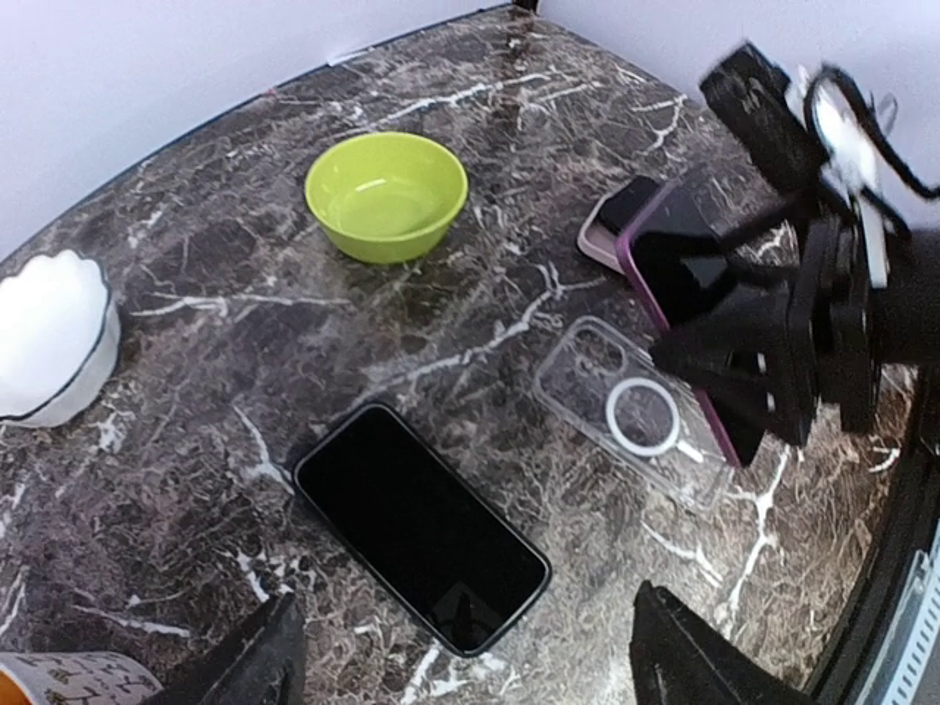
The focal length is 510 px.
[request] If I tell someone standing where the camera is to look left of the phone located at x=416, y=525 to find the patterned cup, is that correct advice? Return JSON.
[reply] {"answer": "yes"}
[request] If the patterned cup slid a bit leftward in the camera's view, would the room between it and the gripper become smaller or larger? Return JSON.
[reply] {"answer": "larger"}
